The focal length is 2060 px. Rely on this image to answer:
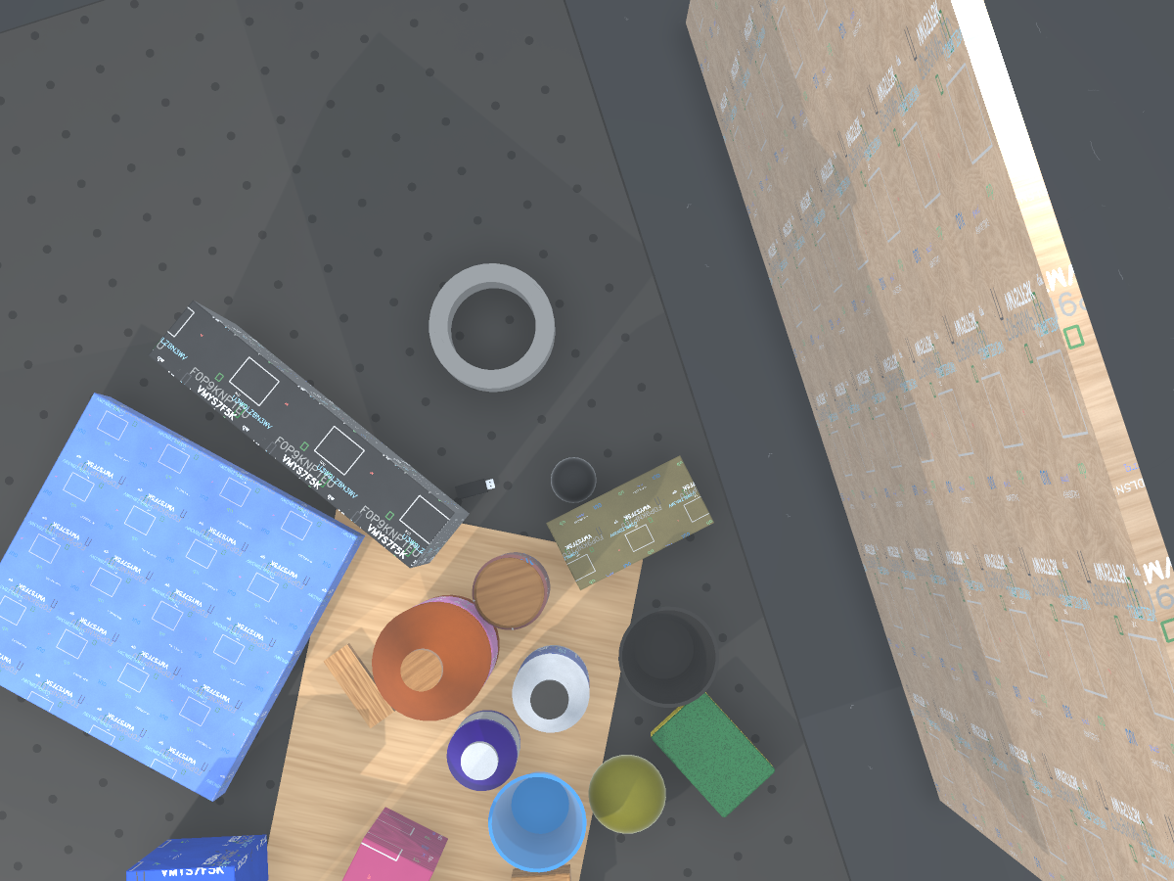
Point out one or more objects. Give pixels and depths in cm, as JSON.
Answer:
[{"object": "jar", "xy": [511, 590], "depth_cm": 165.6}, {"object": "ball", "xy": [573, 480], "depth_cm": 177.0}]

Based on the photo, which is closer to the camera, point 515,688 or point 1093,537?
point 1093,537

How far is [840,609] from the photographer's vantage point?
8.774ft

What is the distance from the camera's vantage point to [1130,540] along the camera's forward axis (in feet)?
4.29

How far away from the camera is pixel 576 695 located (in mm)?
1644

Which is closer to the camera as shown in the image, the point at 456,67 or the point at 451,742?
the point at 451,742

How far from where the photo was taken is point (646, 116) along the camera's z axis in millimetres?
2700

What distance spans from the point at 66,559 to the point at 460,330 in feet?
1.28

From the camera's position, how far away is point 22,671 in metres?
1.74

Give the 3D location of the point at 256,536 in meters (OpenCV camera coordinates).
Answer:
(-0.280, 0.082, 1.745)

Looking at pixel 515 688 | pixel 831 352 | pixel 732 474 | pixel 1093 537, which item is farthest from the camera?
pixel 732 474

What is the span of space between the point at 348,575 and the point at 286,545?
0.266 feet

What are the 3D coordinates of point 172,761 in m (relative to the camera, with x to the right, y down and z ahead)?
(-0.350, 0.271, 1.738)

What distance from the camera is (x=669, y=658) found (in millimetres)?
1800

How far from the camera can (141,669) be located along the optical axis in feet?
5.71

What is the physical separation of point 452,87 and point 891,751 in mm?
1219

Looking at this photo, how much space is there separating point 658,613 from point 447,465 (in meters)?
0.24

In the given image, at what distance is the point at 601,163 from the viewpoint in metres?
1.82
